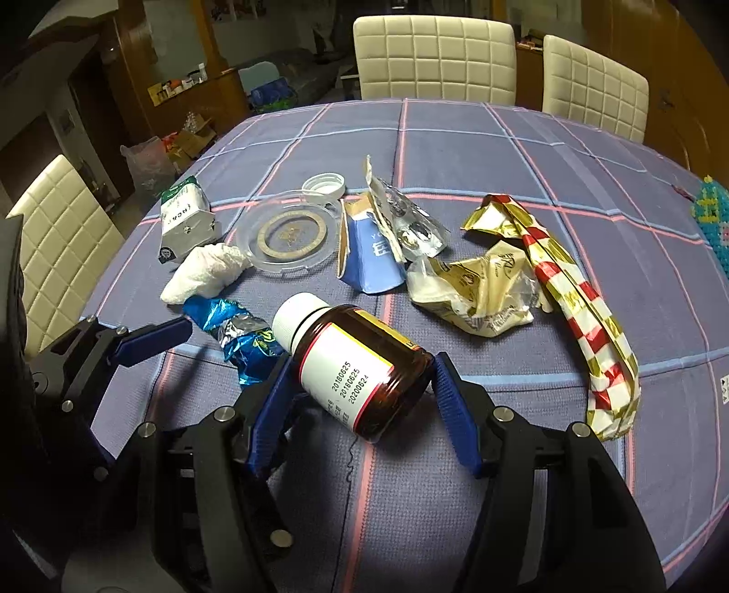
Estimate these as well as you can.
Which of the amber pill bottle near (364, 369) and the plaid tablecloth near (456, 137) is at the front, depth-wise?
In the depth comparison of the amber pill bottle near (364, 369) and the plaid tablecloth near (456, 137), the closer one is the amber pill bottle.
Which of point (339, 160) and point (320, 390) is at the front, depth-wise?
In the depth comparison of point (339, 160) and point (320, 390), the closer one is point (320, 390).
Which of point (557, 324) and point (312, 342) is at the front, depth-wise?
In the depth comparison of point (557, 324) and point (312, 342), the closer one is point (312, 342).
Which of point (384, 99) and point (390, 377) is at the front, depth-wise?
In the depth comparison of point (384, 99) and point (390, 377), the closer one is point (390, 377).
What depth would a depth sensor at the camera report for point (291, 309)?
Looking through the camera, point (291, 309) is about 0.123 meters away.
